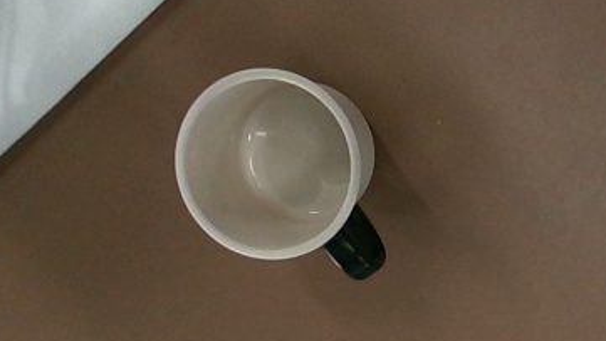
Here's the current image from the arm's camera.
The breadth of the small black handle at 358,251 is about 1.2 in.
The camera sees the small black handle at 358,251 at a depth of 13.7 in.
